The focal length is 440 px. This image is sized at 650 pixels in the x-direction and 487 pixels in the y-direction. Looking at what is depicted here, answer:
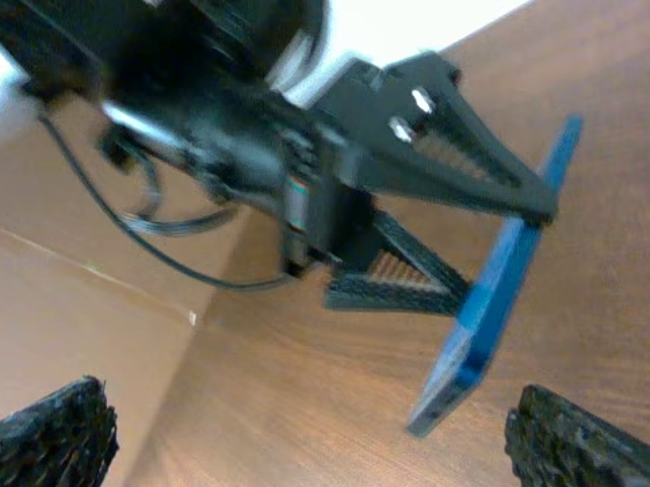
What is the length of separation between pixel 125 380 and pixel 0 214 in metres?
0.34

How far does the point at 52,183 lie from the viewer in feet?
2.41

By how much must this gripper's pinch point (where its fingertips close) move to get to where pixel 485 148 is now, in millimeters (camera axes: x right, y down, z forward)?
(63, -71, 74)

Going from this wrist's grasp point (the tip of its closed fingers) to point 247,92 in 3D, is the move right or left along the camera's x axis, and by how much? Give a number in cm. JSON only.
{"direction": "left", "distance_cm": 3.4}

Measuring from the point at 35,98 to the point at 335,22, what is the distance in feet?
1.60

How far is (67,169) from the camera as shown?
2.457 feet

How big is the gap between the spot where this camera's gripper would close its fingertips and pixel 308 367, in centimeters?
39.1

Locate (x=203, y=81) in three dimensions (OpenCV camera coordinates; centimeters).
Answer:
(-5.8, -7.7, 20.7)

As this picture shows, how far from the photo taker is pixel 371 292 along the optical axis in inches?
9.43

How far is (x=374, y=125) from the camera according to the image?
15.6 centimetres

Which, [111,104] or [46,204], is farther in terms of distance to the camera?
[46,204]

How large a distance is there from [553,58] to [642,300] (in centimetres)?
24.9

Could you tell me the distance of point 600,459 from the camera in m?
0.07

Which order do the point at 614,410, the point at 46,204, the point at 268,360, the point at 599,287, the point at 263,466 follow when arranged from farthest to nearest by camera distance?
the point at 46,204
the point at 268,360
the point at 263,466
the point at 599,287
the point at 614,410

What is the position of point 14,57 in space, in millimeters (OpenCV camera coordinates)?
(-125, -75, 172)

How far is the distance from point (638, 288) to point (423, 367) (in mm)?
157

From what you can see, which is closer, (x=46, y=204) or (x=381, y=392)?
(x=381, y=392)

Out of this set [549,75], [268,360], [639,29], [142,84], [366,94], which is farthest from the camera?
[268,360]

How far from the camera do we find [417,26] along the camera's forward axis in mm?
557

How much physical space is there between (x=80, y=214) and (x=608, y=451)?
836 mm

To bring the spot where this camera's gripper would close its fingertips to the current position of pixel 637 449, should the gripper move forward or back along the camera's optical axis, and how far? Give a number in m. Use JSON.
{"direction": "back", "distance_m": 0.030}

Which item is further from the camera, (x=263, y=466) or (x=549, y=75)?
(x=263, y=466)

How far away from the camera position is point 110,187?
2.565 feet

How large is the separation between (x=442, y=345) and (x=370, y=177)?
0.732ft

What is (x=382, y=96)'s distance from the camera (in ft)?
0.54

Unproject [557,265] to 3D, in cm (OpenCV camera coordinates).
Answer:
(15.6, 1.5, 29.7)

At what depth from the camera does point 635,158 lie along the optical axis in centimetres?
28.9
